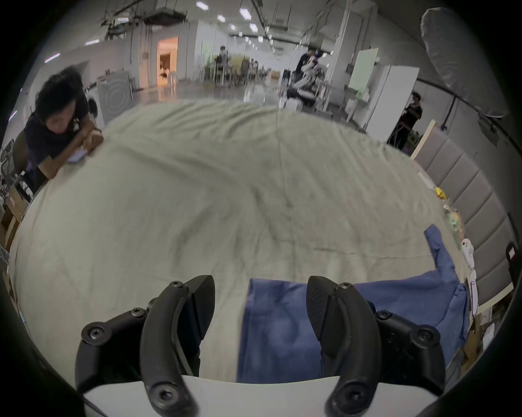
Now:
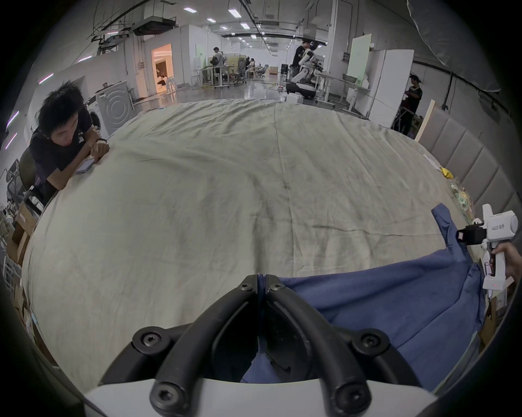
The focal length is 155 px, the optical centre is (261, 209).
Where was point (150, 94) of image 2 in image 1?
[151, 85]
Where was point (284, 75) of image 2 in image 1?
[285, 80]
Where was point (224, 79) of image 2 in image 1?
[226, 78]
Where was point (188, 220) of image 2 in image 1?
[184, 233]
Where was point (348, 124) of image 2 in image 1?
[348, 138]
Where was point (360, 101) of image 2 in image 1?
[358, 112]
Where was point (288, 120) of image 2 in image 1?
[290, 130]
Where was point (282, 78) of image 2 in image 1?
[283, 82]
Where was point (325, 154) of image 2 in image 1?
[327, 170]
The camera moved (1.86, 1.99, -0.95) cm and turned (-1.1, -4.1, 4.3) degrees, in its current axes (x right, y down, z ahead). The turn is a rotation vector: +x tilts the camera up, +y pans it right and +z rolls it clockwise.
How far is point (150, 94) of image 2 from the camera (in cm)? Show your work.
Match in image 1: (151, 85)
Lens distortion: too large to triangulate
Depth by eye ≈ 415.2 cm
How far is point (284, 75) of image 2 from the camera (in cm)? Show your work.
Match in image 1: (285, 80)
Lens distortion: too large to triangulate
Depth by eye ≈ 447.3 cm
